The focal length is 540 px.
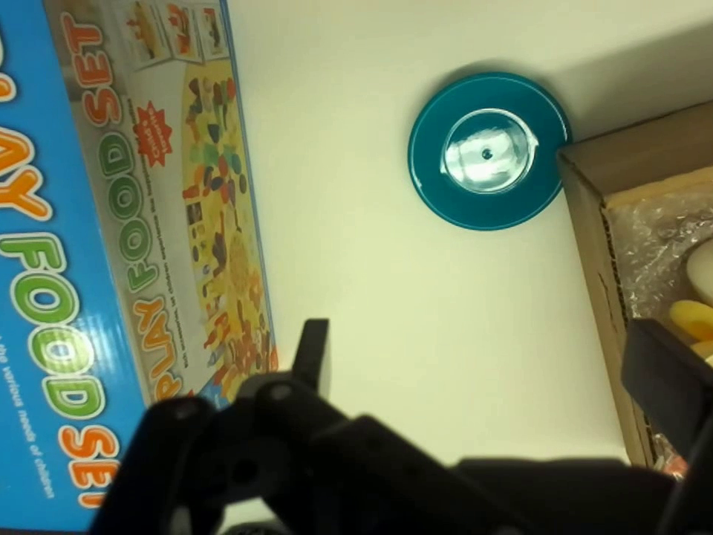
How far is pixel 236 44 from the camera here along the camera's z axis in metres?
0.356

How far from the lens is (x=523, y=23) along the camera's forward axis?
314 mm

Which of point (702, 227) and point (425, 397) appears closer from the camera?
point (702, 227)

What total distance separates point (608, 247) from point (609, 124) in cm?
12.6

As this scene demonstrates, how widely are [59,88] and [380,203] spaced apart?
21.0 cm

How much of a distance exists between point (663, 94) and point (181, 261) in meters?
0.289

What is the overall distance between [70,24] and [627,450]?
0.427 meters

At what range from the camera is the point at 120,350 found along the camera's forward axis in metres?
0.261

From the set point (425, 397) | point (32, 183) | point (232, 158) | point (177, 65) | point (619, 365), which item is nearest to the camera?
point (32, 183)

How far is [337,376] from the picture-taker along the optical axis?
1.459ft

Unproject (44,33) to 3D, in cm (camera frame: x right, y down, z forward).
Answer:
(-11.7, -8.8, 20.9)

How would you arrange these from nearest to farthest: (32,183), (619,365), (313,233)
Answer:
(32,183), (619,365), (313,233)

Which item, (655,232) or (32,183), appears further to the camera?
(655,232)

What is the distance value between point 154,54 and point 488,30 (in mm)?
186

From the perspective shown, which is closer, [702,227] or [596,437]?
[702,227]

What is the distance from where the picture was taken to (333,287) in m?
0.412

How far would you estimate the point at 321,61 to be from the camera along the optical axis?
34.8 cm

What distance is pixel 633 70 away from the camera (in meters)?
0.310

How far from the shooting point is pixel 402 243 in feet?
1.263

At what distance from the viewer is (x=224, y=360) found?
13.79 inches

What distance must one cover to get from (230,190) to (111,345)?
13.2 cm

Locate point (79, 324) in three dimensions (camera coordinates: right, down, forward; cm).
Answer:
(-12.9, 2.7, 25.8)

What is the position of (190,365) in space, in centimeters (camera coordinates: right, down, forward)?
(-9.3, 5.5, 31.0)
